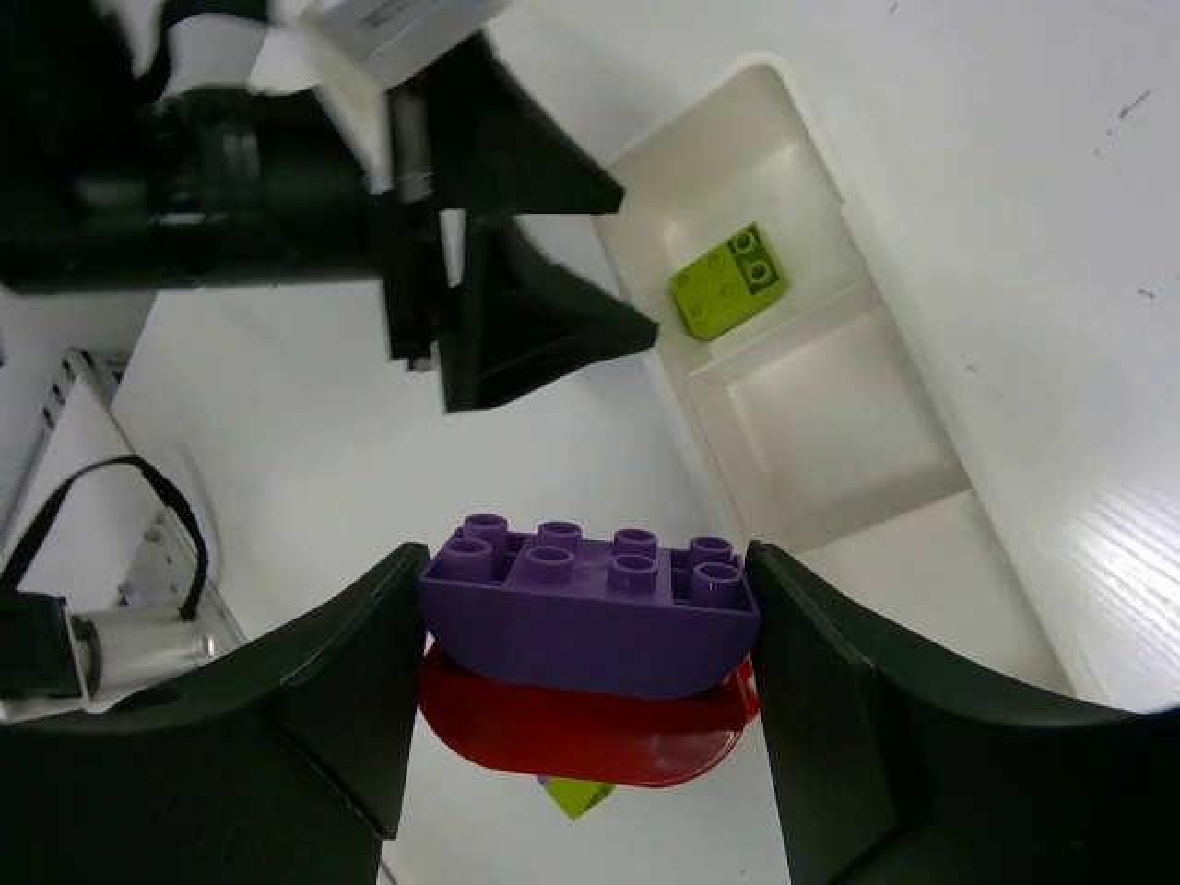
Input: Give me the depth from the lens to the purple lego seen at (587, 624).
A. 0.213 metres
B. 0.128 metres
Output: B. 0.128 metres
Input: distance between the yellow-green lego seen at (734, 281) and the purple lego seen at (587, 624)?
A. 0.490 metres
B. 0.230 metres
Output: B. 0.230 metres
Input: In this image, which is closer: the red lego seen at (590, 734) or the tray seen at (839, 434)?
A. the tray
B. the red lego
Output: B. the red lego
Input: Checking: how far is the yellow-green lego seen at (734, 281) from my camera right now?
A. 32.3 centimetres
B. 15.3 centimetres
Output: A. 32.3 centimetres
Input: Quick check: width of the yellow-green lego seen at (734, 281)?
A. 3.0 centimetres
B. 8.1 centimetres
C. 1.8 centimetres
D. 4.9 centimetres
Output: D. 4.9 centimetres
